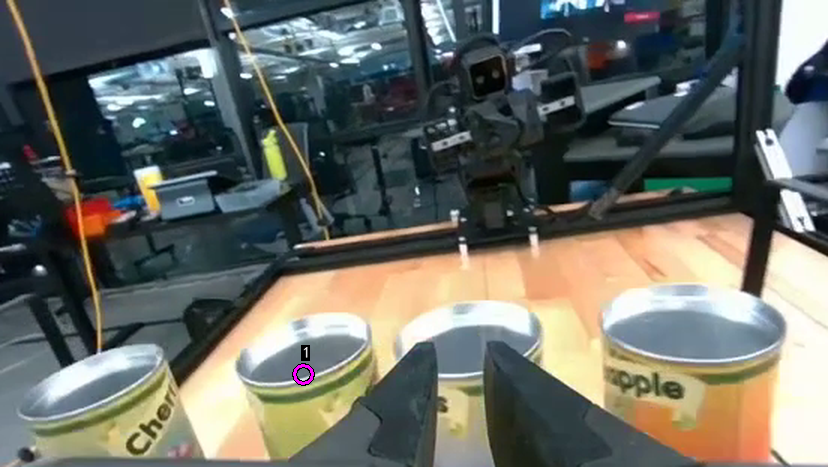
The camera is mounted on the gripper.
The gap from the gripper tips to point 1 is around 145 millimetres.
